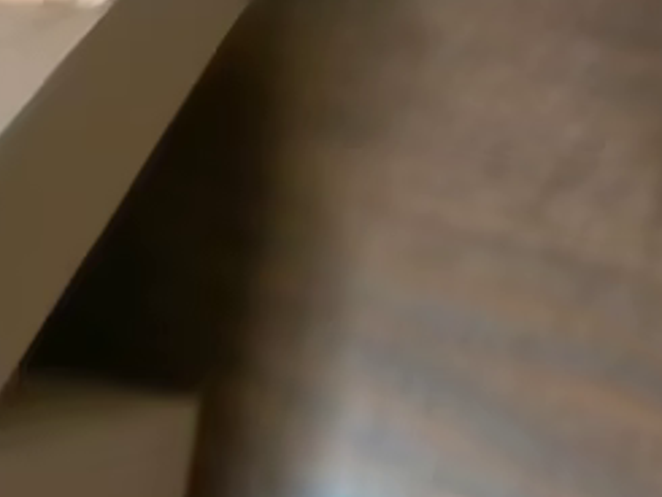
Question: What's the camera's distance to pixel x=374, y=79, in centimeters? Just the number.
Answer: 22.9

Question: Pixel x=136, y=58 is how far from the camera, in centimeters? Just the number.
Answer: 17.6

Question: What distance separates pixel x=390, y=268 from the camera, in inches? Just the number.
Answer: 8.8

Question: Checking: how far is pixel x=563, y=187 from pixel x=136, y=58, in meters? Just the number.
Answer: 0.105

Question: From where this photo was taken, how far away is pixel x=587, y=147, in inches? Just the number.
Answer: 8.5

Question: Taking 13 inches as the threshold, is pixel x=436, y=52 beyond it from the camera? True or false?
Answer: false

